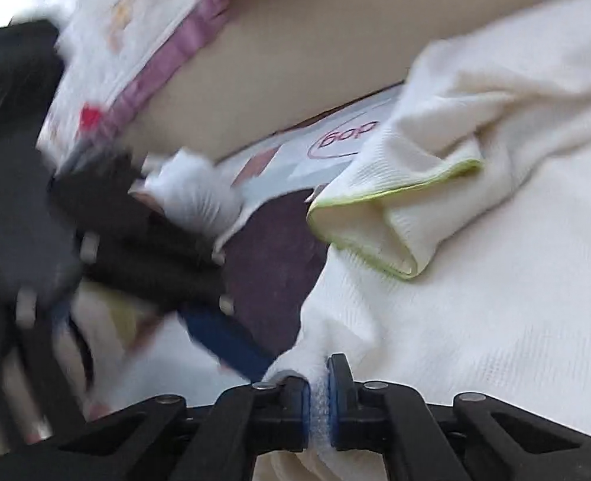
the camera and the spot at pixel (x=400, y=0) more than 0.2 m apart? yes
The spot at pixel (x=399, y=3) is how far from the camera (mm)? That's 423 mm.
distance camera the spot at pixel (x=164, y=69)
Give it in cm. Estimated at 65.0 cm.
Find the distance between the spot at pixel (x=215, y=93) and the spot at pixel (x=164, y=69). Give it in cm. They're about 9.9 cm apart.
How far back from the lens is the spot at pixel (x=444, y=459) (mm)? It's about 64 mm away.
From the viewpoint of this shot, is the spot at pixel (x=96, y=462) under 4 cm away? no
